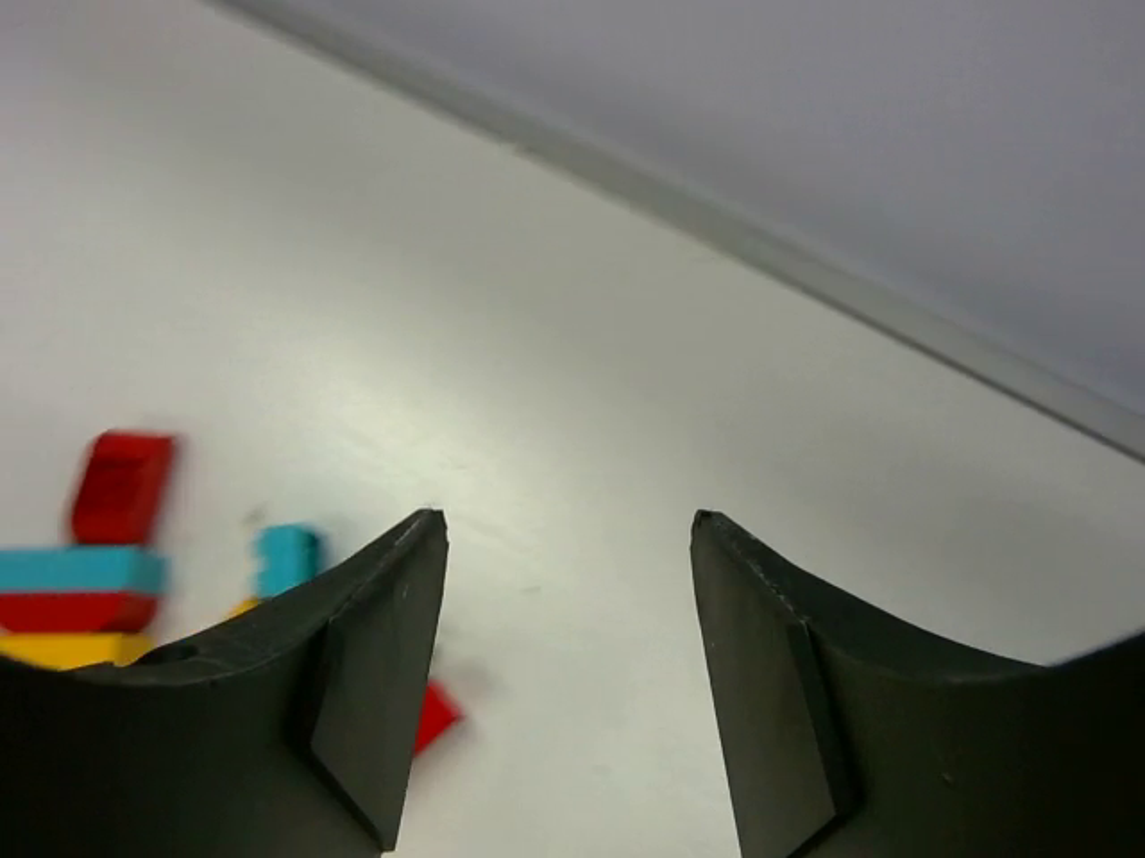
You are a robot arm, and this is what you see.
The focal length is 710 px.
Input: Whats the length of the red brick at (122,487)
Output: 2.2 inches
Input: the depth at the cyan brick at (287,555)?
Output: 12.3 inches
